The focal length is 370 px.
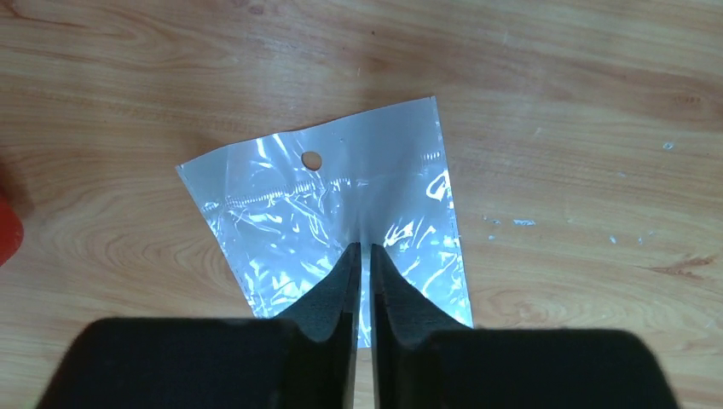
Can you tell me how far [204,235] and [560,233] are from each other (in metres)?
0.145

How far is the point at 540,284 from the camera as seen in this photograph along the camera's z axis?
15.9cm

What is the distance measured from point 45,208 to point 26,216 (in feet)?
0.035

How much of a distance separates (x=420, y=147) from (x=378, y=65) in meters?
0.031

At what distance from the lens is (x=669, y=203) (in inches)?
5.42

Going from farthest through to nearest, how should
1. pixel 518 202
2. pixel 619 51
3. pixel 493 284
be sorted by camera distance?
pixel 493 284 > pixel 518 202 > pixel 619 51

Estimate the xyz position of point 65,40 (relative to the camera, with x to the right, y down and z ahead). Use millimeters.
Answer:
(-96, -53, 116)

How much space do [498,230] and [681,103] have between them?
0.072 m

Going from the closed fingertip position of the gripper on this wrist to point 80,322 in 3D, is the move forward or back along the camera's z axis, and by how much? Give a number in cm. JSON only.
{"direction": "forward", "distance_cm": 3.2}

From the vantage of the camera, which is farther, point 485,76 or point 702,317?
point 702,317

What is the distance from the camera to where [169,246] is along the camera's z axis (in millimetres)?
156

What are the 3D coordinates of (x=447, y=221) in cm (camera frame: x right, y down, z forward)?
(3.1, 0.5, 14.4)

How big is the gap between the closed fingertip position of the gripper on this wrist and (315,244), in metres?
0.020

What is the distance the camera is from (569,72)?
11.6 cm

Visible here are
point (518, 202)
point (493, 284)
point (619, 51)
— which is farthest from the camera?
point (493, 284)

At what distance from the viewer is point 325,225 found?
0.146 meters

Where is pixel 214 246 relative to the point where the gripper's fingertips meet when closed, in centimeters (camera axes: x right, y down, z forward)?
(-6.4, -0.1, 0.6)

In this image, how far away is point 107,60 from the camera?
0.389 ft

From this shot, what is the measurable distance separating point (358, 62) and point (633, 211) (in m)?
0.117

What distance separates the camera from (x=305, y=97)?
0.123 metres

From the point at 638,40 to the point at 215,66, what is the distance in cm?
13.2

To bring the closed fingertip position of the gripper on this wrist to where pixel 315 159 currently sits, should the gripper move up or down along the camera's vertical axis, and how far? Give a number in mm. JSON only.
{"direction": "up", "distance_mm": 35}

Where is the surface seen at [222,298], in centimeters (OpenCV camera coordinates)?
(-6.8, 4.2, 17.0)

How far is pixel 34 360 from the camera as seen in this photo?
0.198m

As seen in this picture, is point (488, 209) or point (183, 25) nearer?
point (183, 25)

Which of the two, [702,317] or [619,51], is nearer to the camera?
[619,51]

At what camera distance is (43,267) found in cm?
16.4
